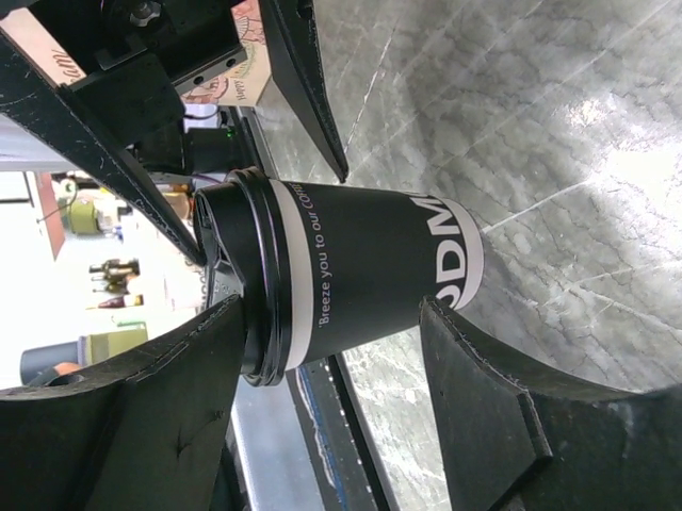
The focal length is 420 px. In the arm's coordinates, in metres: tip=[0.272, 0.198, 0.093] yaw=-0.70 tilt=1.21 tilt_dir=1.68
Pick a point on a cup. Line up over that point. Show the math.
Cup: at (333, 265)
Spot straight below the gripper: (333, 305)
Offset right in the image: about -0.005 m
Offset up in the image: about 0.013 m
Image right, in the arm's axes = (cos(yaw), sin(yaw)) = (cos(-0.70), sin(-0.70)) = (0.765, -0.644)
Image up, in the arm's axes = (-sin(yaw), cos(yaw)) = (0.644, 0.765)
Move = offset right * image right + offset up * image up = -0.005 * (0.765, -0.644) + 0.013 * (0.644, 0.765) = (0.005, 0.013) m
New position = tip + move = (0.272, 0.198) + (0.005, 0.013) = (0.277, 0.211) m
Length of the move = sqrt(0.005^2 + 0.013^2) = 0.014 m
Already lined up (within 0.02 m)? 0.014 < 0.02, so yes
